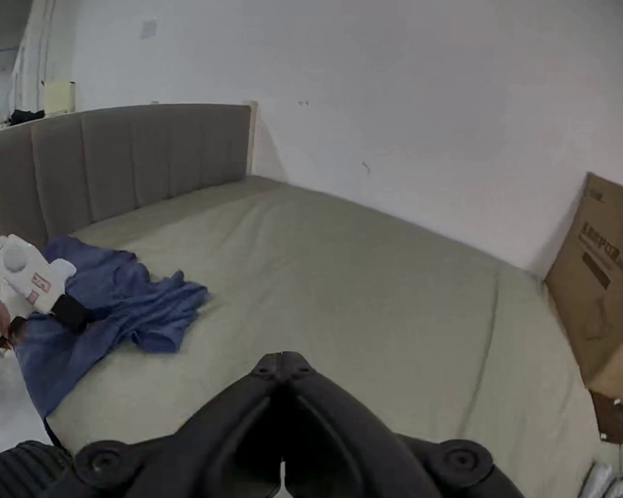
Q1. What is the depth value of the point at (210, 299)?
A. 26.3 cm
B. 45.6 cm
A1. B. 45.6 cm

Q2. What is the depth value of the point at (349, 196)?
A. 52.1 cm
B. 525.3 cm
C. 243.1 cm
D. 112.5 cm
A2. D. 112.5 cm

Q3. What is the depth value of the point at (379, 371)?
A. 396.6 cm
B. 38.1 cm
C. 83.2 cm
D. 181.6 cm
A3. B. 38.1 cm

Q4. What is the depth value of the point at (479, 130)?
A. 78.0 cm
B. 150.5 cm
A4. A. 78.0 cm

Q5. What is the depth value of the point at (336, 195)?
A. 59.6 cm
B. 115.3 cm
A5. B. 115.3 cm

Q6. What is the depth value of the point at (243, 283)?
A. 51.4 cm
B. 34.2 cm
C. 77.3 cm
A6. A. 51.4 cm

